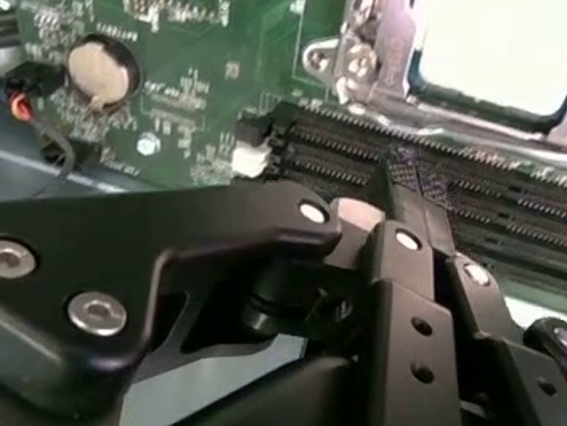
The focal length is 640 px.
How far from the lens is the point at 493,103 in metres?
0.165

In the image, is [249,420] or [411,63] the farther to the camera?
[411,63]

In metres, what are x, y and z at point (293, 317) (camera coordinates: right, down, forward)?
(0.002, 0.018, 0.109)

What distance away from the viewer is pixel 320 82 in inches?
7.34

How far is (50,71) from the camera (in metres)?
0.213

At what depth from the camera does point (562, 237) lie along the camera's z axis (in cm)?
18.7

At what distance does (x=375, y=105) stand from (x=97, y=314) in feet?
0.404

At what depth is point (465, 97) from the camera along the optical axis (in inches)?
6.54

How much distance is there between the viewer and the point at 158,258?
3.40 inches

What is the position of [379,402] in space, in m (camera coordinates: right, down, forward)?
(0.011, 0.022, 0.072)

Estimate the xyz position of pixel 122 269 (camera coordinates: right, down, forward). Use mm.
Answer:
(-20, 7, 82)

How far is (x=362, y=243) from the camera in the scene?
0.120m

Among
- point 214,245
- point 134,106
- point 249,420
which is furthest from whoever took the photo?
point 134,106

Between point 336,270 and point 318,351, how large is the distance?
0.046 feet

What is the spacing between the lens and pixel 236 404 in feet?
0.244

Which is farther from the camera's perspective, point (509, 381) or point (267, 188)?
point (267, 188)

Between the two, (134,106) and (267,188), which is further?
(134,106)

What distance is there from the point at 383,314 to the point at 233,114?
126mm

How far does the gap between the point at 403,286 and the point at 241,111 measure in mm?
116

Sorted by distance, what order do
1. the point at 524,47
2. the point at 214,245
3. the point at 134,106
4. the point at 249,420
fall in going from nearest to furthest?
the point at 249,420
the point at 214,245
the point at 524,47
the point at 134,106

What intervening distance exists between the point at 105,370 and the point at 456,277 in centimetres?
7.1

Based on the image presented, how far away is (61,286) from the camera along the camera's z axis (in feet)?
0.247

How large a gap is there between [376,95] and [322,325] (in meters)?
0.087
